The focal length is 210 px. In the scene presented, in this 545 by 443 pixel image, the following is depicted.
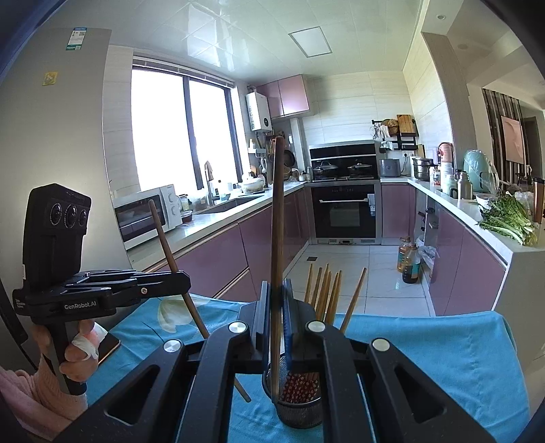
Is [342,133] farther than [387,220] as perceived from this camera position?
Yes

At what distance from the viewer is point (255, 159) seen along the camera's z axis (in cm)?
241.7

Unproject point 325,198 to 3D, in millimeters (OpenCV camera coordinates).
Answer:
(596, -438, 2357)

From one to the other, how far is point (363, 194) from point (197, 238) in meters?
1.859

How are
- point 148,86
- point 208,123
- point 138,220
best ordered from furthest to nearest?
1. point 208,123
2. point 148,86
3. point 138,220

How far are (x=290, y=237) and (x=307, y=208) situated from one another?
0.567 m

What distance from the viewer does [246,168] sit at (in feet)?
7.906

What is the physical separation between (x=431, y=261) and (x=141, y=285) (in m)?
1.662

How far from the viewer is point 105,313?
100 mm

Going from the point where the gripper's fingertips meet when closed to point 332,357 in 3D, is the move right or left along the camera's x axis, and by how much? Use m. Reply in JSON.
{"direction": "right", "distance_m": 0.019}

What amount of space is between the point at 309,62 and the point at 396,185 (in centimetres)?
174.3

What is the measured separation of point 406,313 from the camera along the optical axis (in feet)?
3.903

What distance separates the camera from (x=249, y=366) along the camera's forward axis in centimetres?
6.6

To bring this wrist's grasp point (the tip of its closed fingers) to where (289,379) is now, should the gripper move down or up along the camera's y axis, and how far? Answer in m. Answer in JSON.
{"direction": "down", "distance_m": 0.146}

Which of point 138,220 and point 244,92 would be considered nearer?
point 138,220

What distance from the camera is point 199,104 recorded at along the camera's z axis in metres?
1.761

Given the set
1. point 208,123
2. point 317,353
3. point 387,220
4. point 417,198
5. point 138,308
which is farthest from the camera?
point 387,220

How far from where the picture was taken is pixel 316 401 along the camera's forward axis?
16.1 centimetres

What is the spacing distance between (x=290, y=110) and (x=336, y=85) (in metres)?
0.776

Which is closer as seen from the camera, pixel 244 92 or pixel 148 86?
pixel 148 86

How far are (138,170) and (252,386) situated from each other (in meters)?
1.539

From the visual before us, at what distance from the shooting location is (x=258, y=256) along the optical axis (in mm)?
1496

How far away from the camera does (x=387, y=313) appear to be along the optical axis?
1.249m

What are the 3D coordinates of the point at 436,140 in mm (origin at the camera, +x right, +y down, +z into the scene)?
(1579, -933, 1421)

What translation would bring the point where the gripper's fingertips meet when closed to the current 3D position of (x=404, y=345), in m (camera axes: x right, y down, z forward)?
(0.229, 0.157, 0.150)

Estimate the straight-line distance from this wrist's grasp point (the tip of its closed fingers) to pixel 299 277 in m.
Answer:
1.874

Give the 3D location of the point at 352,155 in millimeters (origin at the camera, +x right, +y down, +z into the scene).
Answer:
(974, -991, 2334)
